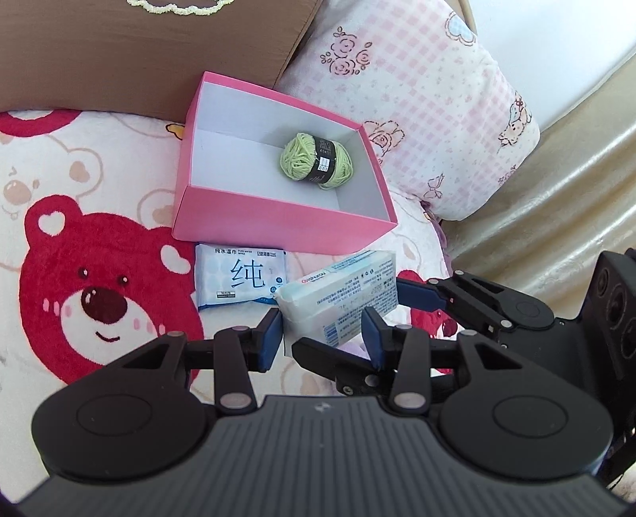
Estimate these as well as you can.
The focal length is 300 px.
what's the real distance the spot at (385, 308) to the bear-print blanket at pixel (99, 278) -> 298 mm
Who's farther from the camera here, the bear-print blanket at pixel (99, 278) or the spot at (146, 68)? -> the spot at (146, 68)
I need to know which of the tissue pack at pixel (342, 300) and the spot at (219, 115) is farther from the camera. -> the spot at (219, 115)
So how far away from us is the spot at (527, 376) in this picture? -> 60 mm
